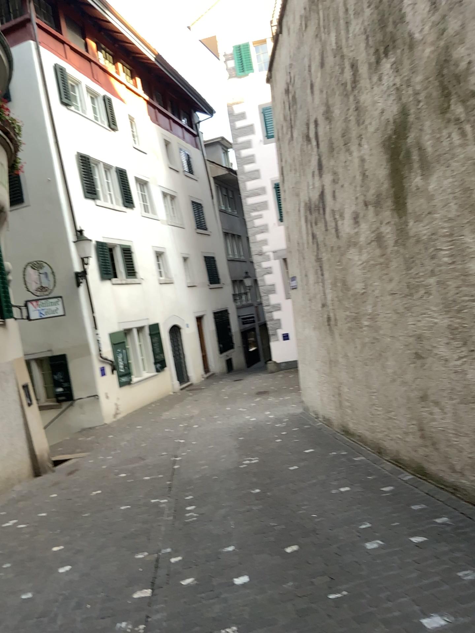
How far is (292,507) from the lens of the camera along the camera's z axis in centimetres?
450

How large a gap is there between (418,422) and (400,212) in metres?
1.69

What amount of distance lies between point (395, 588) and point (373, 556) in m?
0.45

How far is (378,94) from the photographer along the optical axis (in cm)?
434

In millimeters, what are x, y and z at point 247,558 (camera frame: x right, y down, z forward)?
(75, 1683, 3555)

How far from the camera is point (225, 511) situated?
4719 millimetres

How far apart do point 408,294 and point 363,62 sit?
2133 millimetres

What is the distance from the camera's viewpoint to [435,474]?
13.3 feet

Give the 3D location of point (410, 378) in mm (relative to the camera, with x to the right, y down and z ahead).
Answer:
(1424, 562, 4301)

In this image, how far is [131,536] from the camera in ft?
14.9

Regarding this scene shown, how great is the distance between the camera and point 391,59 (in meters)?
3.98

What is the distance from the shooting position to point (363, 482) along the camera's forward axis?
188 inches

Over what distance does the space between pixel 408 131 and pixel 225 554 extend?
10.8ft

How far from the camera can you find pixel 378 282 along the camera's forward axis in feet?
15.9

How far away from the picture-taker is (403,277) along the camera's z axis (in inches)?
167

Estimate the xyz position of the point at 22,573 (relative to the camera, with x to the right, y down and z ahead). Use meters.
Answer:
(-1.64, 2.02, 4.03)
